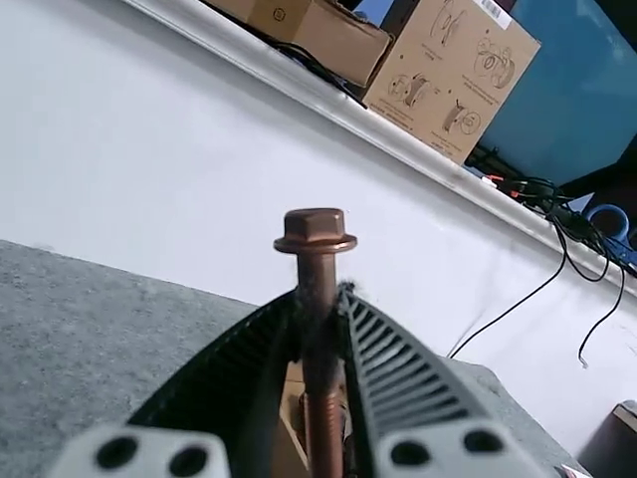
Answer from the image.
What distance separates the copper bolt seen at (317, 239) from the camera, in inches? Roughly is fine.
5

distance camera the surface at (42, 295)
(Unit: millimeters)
371

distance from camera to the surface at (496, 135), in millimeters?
888

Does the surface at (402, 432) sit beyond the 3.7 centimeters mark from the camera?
yep

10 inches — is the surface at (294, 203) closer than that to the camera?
nope

